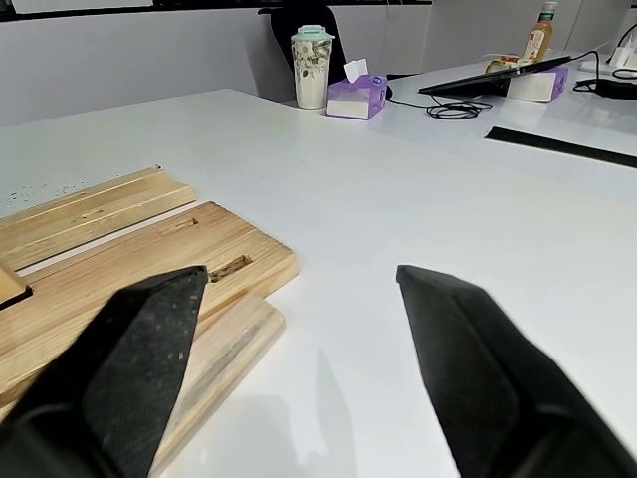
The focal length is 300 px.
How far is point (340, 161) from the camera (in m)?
0.46
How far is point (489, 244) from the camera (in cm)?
28.9
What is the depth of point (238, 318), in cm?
20.5
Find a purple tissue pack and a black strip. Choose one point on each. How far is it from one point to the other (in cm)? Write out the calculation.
Purple tissue pack: at (359, 100), depth ≈ 61.5 cm
Black strip: at (503, 134), depth ≈ 53.4 cm
Difference in the image plane ≈ 26.1 cm
Depth difference = 61.5 - 53.4 = 8.1 cm
Distance = sqrt(difference in the image plane^2 + depth difference^2) = sqrt(26.1^2 + 8.1^2) = 27.3 cm
